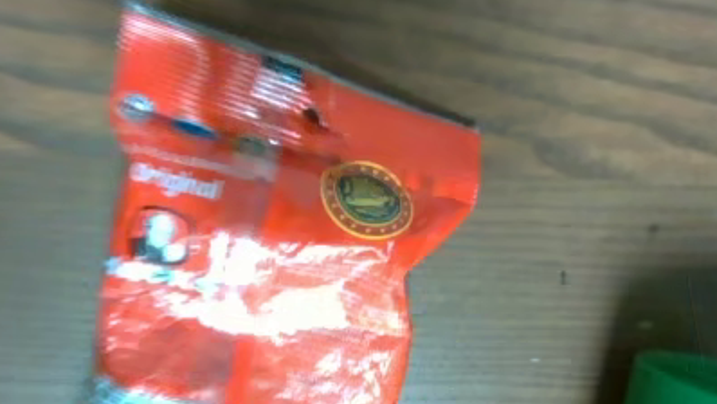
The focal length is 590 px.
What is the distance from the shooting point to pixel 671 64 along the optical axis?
0.698 feet

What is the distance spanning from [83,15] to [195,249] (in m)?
0.085

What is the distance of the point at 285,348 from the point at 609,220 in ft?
0.413

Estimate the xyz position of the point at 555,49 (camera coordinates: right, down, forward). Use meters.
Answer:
(0.068, -0.052, 0.206)

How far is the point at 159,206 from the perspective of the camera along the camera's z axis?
0.530 feet

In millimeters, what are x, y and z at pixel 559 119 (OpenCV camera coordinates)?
(70, -28, 208)

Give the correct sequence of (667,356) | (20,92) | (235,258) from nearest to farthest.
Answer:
(235,258) < (20,92) < (667,356)

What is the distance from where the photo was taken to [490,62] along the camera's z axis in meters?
0.203

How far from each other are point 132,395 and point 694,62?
0.720 feet

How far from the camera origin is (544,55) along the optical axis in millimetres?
206

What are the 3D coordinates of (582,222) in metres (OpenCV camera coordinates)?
(0.080, 0.008, 0.212)

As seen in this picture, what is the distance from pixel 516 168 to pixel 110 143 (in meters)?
0.136

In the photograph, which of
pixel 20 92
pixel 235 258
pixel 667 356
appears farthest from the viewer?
pixel 667 356

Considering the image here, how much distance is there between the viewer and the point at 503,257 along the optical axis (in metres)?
0.208

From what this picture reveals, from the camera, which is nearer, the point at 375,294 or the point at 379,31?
the point at 375,294

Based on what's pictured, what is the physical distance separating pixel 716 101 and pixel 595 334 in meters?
0.095

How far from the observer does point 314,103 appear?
0.174m

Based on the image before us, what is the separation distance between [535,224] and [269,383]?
10.8 centimetres

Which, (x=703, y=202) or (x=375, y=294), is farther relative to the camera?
(x=703, y=202)

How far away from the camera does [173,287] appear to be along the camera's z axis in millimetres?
163

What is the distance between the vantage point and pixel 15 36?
182mm

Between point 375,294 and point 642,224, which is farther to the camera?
point 642,224

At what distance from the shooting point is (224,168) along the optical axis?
0.165 meters
